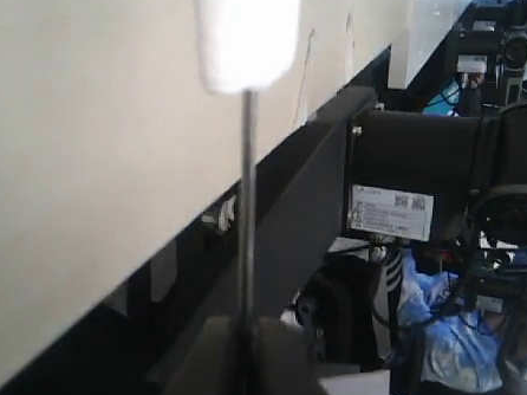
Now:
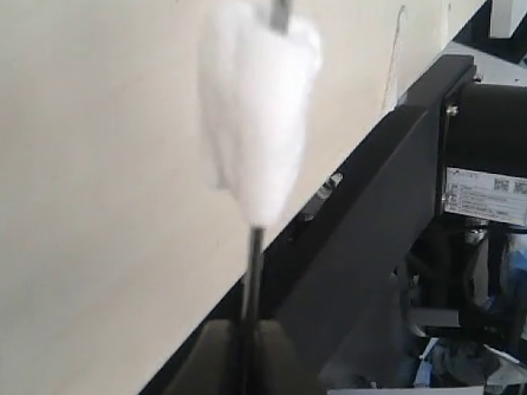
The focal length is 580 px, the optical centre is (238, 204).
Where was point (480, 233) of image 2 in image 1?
[382, 251]
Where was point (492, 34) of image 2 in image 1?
[389, 85]
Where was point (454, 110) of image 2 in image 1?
[358, 130]
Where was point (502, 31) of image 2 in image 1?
[399, 82]
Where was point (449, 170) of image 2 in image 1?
[355, 187]
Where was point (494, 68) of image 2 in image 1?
hidden
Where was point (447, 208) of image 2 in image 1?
[353, 225]
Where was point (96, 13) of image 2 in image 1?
out of view
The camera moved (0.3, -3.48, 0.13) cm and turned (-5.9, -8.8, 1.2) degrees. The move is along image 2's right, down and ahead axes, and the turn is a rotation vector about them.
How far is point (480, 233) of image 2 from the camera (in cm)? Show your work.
Same point in image 1: (382, 251)
Lens distortion: small
Without the rotation = (382, 251) rotated by (5.9, 8.8, -1.2) degrees = (481, 188)
Disparity in y = 188 - 233 = -45 px
Pixels from centre = 188 - 204 = -16 px
Depth = (focal length × move down - pixels from centre × move ahead) / disparity = (580 × (-3.48) - (-16) × 0.13) / (-45) = (-2018.4 - (-2.08)) / (-45) = -2016.32 / (-45) = 44.8 cm
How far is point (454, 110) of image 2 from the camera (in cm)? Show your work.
Same point in image 1: (358, 130)
Lens distortion: small
Without the rotation = (358, 130) rotated by (5.9, 8.8, -1.2) degrees = (456, 60)
Disparity in y = 60 - 110 = -50 px
Pixels from centre = 60 - 204 = -144 px
Depth = (focal length × move down - pixels from centre × move ahead) / disparity = (580 × (-3.48) - (-144) × 0.13) / (-50) = (-2018.4 - (-18.72)) / (-50) = -1999.68 / (-50) = 40.0 cm
